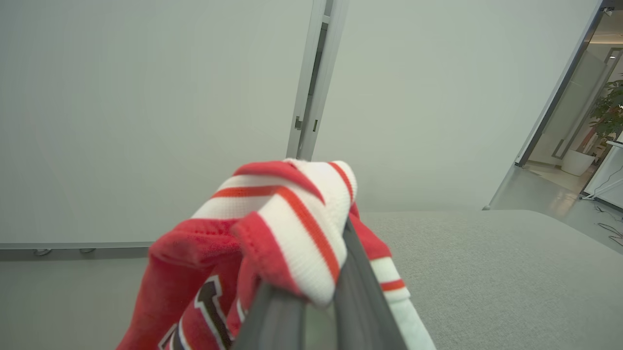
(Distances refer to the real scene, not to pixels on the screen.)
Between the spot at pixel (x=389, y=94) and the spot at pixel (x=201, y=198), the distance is 64.0 cm.
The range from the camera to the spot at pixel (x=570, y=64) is 87.4 cm.
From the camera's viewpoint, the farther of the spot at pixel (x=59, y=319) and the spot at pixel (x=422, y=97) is the spot at pixel (x=422, y=97).
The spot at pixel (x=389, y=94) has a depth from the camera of 71.7 cm.
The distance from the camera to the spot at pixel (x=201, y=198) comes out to 69.2 cm.
